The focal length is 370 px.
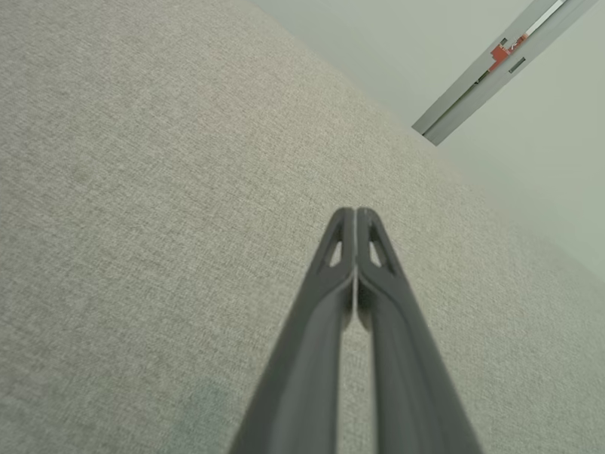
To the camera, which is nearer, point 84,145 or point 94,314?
point 94,314

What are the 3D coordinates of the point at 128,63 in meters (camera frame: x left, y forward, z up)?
(0.111, 0.237, 0.105)

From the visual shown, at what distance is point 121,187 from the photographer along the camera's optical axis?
189mm

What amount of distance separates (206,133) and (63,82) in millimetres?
79

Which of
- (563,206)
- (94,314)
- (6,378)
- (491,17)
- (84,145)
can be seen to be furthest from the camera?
(563,206)

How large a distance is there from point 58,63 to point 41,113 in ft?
0.139

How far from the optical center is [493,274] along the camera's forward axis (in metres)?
0.324

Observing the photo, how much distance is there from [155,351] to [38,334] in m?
0.042

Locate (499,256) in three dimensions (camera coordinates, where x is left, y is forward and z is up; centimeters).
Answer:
(-20.1, 35.5, -3.0)

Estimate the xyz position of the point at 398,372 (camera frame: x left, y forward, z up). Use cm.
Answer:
(-1.6, 6.2, -2.5)

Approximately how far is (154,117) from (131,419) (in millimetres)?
159

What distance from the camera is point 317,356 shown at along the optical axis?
0.065 meters

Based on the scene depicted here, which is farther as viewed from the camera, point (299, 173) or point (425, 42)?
point (425, 42)

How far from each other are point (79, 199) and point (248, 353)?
0.105m

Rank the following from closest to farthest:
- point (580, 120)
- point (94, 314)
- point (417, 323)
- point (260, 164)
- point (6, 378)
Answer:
point (417, 323)
point (6, 378)
point (94, 314)
point (260, 164)
point (580, 120)

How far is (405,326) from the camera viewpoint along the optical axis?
68mm

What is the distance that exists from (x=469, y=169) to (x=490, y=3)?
0.344 metres

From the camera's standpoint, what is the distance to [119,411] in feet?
0.487

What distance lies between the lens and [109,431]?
0.144 m

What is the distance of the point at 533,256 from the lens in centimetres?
40.8

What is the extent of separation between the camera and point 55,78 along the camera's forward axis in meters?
0.204

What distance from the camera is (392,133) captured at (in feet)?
1.286

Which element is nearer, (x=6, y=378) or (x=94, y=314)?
(x=6, y=378)
